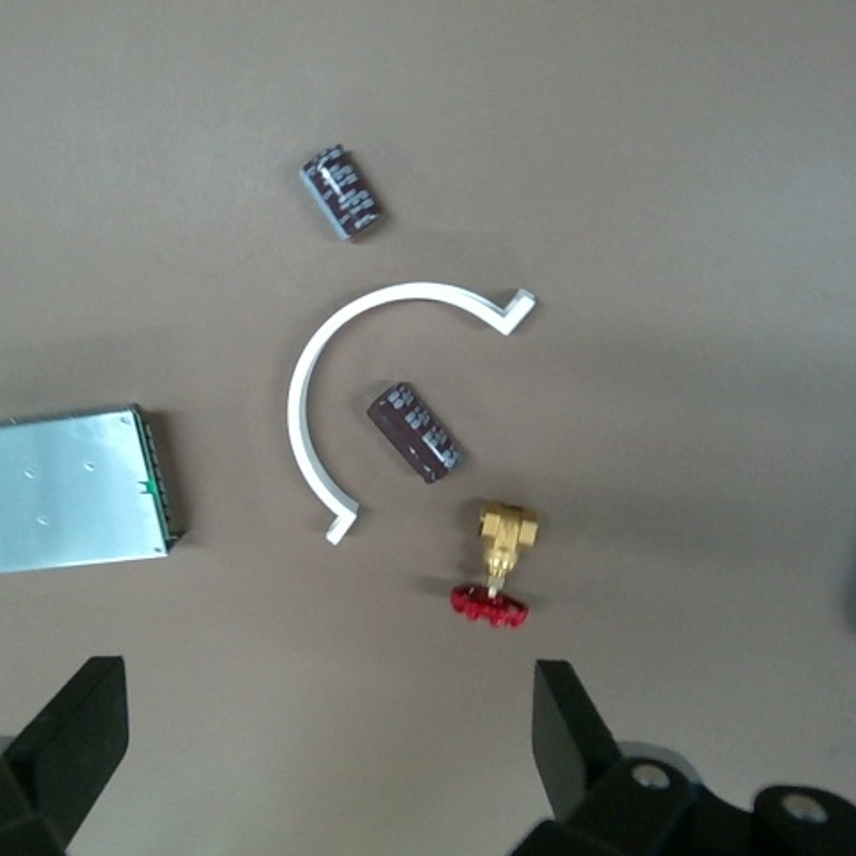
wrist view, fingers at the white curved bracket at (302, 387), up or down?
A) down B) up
B
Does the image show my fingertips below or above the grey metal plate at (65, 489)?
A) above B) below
B
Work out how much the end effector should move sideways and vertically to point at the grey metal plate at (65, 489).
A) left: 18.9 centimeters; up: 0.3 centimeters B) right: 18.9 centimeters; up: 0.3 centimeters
A
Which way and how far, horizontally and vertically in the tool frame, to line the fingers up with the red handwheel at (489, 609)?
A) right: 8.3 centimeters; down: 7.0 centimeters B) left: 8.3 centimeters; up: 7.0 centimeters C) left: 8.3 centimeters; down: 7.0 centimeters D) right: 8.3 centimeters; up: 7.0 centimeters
A
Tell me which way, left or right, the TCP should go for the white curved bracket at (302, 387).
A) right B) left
B
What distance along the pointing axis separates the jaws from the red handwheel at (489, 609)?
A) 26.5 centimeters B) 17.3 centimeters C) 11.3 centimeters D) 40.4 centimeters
A
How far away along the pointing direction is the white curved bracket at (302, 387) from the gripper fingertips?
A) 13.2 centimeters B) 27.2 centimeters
B
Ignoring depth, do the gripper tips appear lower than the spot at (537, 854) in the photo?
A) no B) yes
A
